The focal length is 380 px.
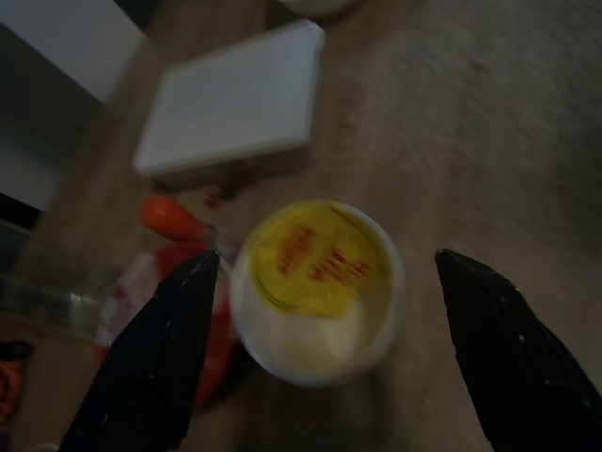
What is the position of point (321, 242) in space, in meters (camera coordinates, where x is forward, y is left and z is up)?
(0.219, -0.009, -0.010)

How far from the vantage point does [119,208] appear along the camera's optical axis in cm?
44.8

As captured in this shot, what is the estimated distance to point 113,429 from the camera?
60 millimetres

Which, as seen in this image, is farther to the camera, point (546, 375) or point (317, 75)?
point (317, 75)

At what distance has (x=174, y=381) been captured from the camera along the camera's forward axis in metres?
0.074

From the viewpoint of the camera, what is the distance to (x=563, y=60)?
0.951 feet

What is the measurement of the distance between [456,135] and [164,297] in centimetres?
28.1

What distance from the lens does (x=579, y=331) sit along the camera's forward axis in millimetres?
219

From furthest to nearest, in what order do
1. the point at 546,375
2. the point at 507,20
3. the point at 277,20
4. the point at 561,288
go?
the point at 277,20 → the point at 507,20 → the point at 561,288 → the point at 546,375

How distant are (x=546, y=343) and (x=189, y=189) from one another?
382 mm

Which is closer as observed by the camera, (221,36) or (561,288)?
(561,288)

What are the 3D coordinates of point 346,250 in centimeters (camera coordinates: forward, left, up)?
(21.6, -2.3, -1.4)

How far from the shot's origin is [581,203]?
24.6 centimetres

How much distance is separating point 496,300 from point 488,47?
319 mm

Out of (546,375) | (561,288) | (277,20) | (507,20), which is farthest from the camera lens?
(277,20)

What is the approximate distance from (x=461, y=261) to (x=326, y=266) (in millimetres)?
135

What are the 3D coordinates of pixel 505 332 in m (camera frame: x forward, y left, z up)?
(0.074, -0.039, -0.021)

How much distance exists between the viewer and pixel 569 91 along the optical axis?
27.8cm

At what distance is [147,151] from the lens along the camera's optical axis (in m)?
0.385

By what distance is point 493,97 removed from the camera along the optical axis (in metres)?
0.303

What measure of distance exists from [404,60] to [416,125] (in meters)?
0.079

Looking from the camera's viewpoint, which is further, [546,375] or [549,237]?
[549,237]

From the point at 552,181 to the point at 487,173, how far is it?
1.63 inches
